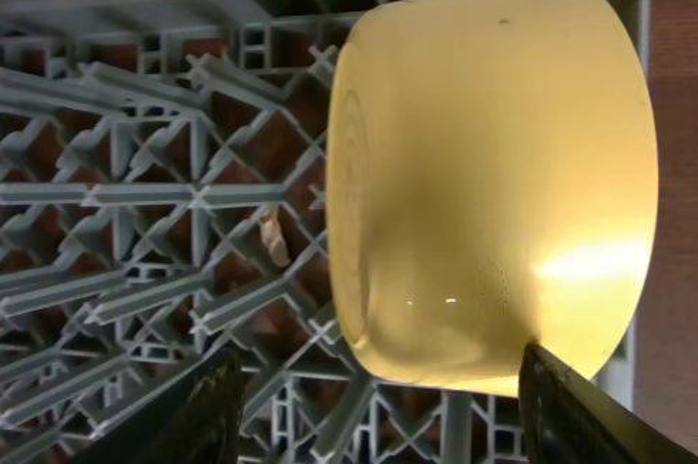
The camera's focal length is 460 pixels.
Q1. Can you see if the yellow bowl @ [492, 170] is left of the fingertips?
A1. Nope

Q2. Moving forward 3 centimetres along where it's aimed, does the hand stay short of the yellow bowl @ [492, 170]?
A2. Nope

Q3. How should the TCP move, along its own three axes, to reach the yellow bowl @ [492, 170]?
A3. 2.3 centimetres right / 3.7 centimetres up / 1.9 centimetres forward

